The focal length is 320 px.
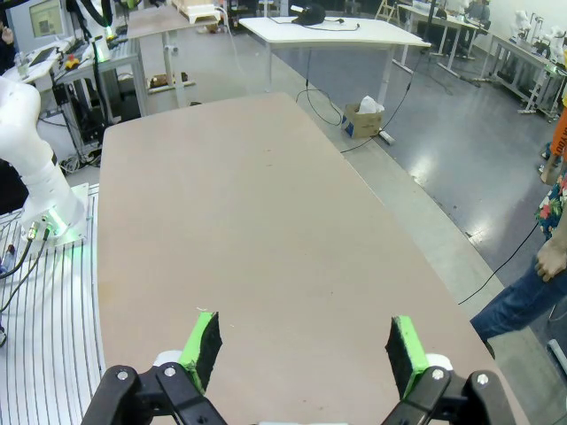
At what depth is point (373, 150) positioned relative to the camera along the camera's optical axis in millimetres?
2331

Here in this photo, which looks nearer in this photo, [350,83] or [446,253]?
[446,253]

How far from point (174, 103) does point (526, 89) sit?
16.356 ft

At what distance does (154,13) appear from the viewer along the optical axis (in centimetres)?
216.7

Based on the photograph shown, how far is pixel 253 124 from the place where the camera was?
86.8 centimetres

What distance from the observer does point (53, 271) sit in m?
0.67

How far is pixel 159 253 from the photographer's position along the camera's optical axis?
1.848 ft

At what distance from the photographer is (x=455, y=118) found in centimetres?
285.5

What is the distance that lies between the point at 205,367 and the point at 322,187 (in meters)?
0.61

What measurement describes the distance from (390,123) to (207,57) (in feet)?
8.36

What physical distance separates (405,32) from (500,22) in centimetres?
319.3

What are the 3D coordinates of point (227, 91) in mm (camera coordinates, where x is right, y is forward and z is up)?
(-558, 2943, 1304)

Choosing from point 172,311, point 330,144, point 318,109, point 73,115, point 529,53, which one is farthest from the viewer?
point 529,53

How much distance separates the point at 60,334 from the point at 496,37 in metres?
5.52

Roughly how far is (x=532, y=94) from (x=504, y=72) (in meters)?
0.81

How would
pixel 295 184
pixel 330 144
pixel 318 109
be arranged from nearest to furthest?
pixel 295 184 → pixel 330 144 → pixel 318 109

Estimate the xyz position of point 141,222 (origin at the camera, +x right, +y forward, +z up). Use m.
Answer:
(-0.293, 0.612, 0.000)

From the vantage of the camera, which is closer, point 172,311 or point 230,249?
point 172,311

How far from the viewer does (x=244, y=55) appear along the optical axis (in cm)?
370.5

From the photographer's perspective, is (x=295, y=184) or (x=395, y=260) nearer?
(x=395, y=260)

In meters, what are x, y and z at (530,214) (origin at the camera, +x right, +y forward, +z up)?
(1.927, 1.949, 0.061)

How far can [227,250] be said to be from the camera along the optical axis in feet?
1.89

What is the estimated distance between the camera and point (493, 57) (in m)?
4.04
